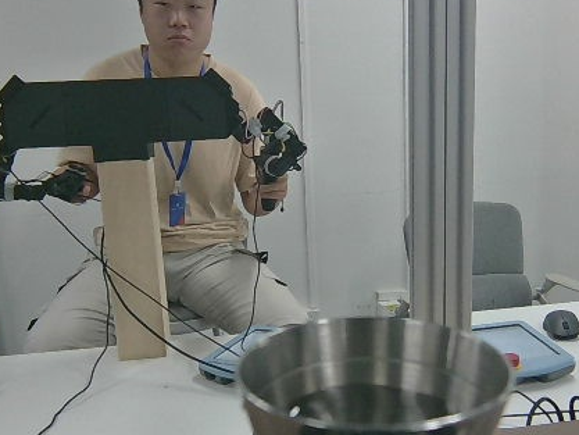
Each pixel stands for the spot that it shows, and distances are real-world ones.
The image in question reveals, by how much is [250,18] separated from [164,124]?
4.561ft

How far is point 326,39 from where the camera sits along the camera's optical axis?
253.5cm

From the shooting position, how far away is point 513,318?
1.379 m

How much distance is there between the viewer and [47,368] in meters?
1.276

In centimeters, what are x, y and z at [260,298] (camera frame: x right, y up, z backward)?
(-6.8, -19.0, -151.9)

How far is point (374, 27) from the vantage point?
8.373 feet

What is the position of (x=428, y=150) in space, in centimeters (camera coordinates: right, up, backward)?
(13.8, 6.6, -64.0)

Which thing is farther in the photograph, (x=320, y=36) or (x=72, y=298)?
(x=320, y=36)

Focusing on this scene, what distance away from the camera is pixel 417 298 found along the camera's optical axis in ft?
2.199

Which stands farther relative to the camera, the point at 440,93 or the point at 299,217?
the point at 299,217

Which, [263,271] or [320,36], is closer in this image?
[263,271]

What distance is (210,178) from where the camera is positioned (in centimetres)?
172.6

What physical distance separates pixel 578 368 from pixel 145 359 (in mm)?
820

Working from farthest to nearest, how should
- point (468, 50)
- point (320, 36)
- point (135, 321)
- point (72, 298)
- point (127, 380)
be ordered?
1. point (320, 36)
2. point (72, 298)
3. point (135, 321)
4. point (127, 380)
5. point (468, 50)

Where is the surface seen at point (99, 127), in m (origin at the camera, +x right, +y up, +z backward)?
(-0.351, 0.166, -1.217)

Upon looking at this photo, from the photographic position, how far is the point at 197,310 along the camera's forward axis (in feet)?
5.351

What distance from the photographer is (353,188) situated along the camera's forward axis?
264.8 centimetres

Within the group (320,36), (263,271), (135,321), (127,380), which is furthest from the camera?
(320,36)

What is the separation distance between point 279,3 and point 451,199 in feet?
6.605

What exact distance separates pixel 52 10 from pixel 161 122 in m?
1.422

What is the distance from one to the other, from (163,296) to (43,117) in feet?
1.355

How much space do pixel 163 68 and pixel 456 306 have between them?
1.215 metres

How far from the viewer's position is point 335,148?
8.570 ft
